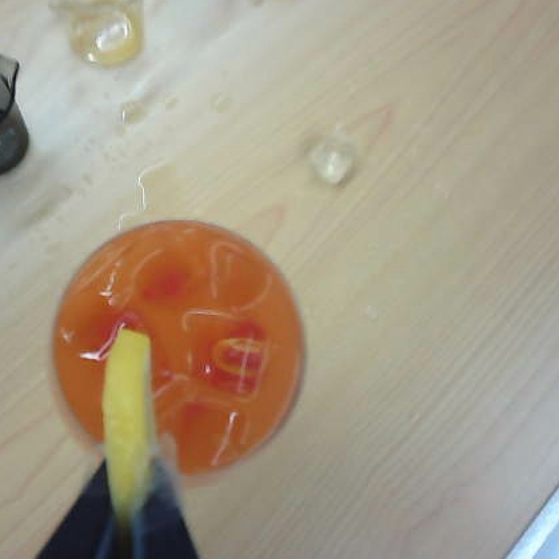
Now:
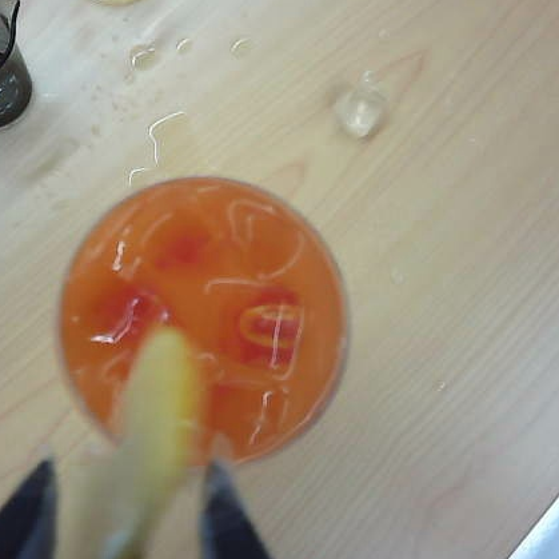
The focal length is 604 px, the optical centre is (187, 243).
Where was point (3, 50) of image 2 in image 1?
[3, 106]
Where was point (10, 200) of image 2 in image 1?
[6, 244]
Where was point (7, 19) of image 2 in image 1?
[6, 79]
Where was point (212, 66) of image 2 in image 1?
[196, 119]
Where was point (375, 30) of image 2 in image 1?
[345, 86]
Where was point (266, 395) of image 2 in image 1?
[232, 416]
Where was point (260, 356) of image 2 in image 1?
[229, 381]
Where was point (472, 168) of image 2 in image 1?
[438, 213]
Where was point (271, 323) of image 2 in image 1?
[240, 353]
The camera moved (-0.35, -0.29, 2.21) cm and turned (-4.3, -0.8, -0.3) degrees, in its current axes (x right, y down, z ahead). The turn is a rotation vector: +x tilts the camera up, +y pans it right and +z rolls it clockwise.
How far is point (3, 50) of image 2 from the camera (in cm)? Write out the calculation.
Match in image 1: (3, 106)
Lens distortion: small
Corrected for the turn = (3, 106) rotated by (4.3, 0.8, 0.3) degrees = (9, 57)
Parallax in y = 57 − 50 = 7 px, too small to triangulate
Depth by eye ≈ 33.7 cm
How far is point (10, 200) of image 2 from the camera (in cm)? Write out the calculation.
Match in image 1: (6, 244)
Lens distortion: small
Corrected for the turn = (6, 244) rotated by (4.3, 0.8, 0.3) degrees = (15, 198)
Parallax in x = 15 − 10 = 5 px, too small to triangulate
Depth by eye ≈ 33.7 cm
